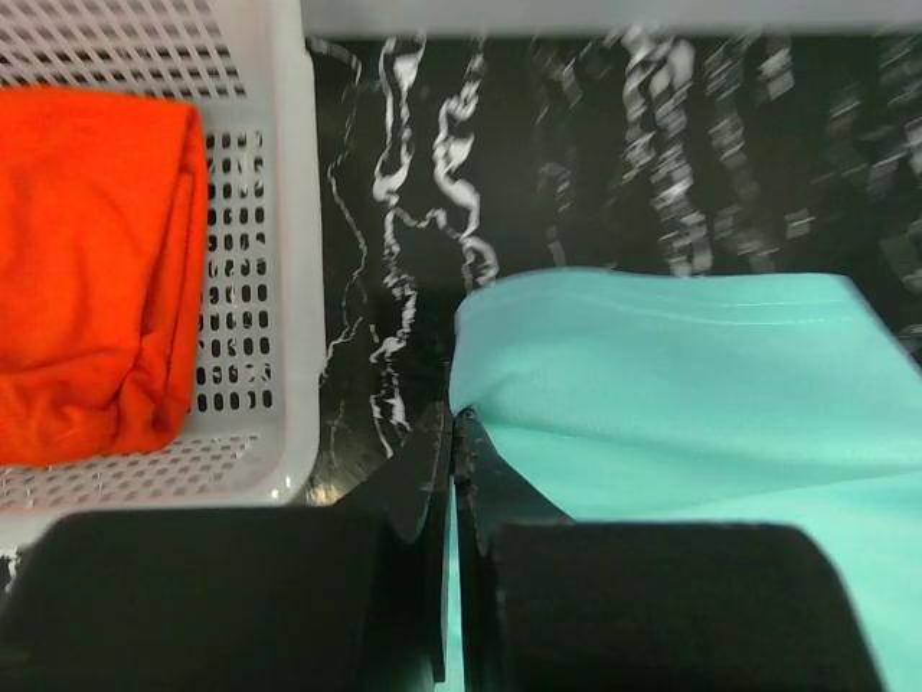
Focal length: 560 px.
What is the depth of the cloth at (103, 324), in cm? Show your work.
Real span ≈ 19.6 cm
Edges: (103, 94), (103, 453)
Span in pixels = 453 − 94 = 359 px
Distance from the camera = focal length × real span / span in pixels = 560 × 19.6 / 359 = 30.6 cm
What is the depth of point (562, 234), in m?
0.347
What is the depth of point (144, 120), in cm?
30.9
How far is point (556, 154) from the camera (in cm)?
35.1
